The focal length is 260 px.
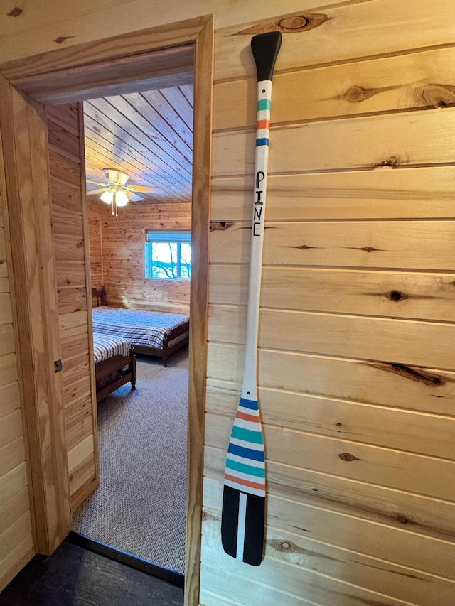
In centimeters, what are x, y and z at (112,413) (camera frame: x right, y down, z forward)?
(-120, 116, 275)

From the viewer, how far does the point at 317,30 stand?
2.34 ft

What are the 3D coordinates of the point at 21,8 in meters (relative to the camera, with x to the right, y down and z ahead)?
(-0.75, -1.07, 0.96)

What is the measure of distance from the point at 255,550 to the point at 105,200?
11.9 feet

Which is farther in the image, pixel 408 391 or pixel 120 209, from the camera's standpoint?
pixel 120 209

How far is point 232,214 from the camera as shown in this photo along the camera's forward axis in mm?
832

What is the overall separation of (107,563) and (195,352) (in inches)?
54.8

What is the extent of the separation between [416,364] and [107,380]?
2.84 meters

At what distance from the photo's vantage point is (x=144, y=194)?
450cm

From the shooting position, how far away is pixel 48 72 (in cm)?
97

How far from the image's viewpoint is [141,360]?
13.9 ft

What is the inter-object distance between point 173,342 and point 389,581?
12.1ft

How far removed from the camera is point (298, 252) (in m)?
0.79

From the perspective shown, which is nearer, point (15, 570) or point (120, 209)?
point (15, 570)

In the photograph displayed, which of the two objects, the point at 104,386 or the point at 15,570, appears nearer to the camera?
the point at 15,570

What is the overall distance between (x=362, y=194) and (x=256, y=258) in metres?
0.34

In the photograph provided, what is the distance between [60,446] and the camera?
1.39m

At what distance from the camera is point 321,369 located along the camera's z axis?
81 cm

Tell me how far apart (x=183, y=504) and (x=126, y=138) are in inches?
113

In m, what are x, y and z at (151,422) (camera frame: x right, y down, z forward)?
(-0.76, 1.20, 2.63)

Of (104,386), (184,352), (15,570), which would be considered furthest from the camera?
(184,352)

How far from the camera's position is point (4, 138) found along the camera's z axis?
108 cm

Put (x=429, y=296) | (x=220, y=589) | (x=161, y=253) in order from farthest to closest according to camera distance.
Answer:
(x=161, y=253), (x=220, y=589), (x=429, y=296)
